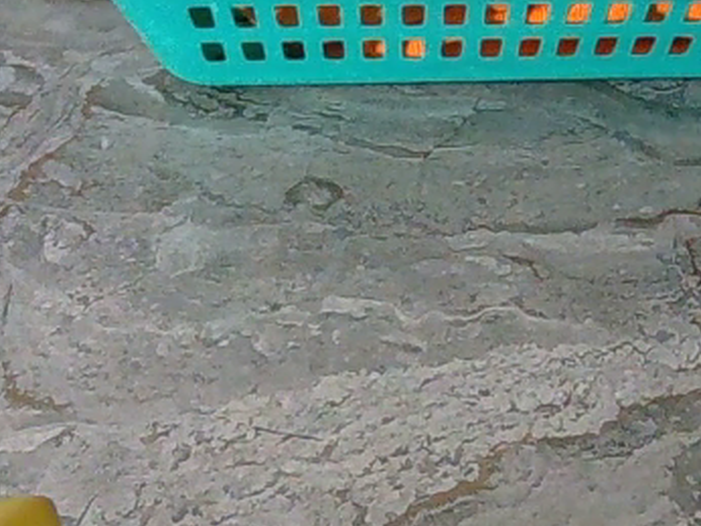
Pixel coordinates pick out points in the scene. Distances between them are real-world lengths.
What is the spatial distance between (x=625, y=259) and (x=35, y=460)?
0.455 ft

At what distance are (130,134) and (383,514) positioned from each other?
0.128 meters

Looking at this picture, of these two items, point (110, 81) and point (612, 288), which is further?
point (110, 81)

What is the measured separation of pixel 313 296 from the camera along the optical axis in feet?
0.623

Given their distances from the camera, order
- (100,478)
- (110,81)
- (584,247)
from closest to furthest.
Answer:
(100,478)
(584,247)
(110,81)

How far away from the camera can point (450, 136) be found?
0.718 feet

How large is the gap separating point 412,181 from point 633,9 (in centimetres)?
7.3

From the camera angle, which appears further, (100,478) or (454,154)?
(454,154)

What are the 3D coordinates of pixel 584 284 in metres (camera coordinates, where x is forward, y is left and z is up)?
(0.187, -0.057, -0.005)

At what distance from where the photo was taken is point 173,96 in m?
0.234

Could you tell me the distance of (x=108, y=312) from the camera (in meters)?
0.191

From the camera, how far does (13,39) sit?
0.254 m

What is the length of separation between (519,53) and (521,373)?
0.092 meters

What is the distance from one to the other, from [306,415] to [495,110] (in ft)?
0.347

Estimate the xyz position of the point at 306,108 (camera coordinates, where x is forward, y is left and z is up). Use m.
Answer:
(0.229, 0.012, 0.045)

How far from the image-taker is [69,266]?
200 mm

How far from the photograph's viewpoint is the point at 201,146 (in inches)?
8.73

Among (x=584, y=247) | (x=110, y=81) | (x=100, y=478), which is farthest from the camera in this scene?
(x=110, y=81)

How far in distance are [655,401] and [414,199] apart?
79 mm

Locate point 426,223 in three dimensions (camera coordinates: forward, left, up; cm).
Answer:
(20.1, -2.0, 1.0)

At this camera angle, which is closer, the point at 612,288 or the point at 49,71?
the point at 612,288

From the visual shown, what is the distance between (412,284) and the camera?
19.0cm

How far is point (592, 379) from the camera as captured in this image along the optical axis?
0.171 m
